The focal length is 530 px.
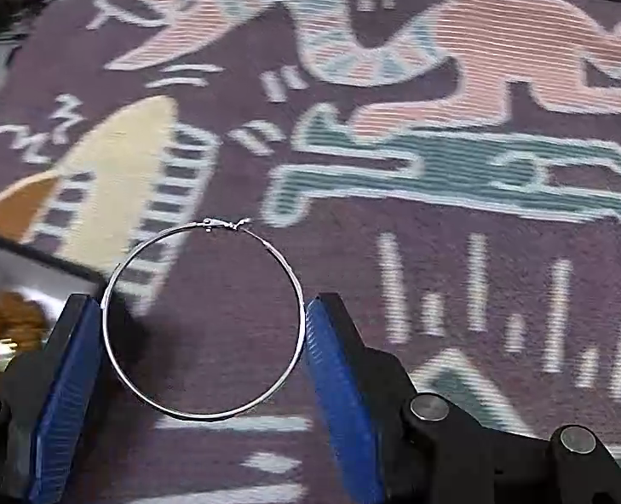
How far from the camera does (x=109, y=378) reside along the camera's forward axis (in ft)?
0.735

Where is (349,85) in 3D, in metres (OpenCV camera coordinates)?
(0.029, -0.110, 0.339)

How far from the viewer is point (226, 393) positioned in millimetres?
231

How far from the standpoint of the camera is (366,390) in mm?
86

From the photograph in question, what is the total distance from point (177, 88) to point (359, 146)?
0.140 metres

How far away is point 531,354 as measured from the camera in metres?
0.232

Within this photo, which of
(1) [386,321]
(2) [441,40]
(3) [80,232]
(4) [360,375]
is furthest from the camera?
(2) [441,40]

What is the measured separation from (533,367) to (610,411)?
47 millimetres

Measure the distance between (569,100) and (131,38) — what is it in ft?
1.119

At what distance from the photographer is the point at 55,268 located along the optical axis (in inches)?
8.34

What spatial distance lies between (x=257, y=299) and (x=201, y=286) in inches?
1.19

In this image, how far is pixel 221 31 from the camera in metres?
0.379

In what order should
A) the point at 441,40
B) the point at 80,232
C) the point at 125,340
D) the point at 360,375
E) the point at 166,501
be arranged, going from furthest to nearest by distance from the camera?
the point at 441,40 → the point at 80,232 → the point at 125,340 → the point at 166,501 → the point at 360,375

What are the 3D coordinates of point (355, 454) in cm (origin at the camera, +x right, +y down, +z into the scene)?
(0.8, 3.2, 8.0)

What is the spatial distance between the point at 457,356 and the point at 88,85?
321 mm

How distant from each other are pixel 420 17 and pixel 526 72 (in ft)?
0.288

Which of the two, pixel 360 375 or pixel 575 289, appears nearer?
pixel 360 375

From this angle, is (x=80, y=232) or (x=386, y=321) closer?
(x=386, y=321)

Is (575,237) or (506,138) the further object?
(506,138)

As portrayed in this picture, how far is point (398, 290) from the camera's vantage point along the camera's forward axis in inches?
10.06

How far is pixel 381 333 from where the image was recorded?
0.244m

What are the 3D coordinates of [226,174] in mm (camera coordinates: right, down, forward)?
(-49, -45, 302)

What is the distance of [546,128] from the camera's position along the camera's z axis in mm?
307
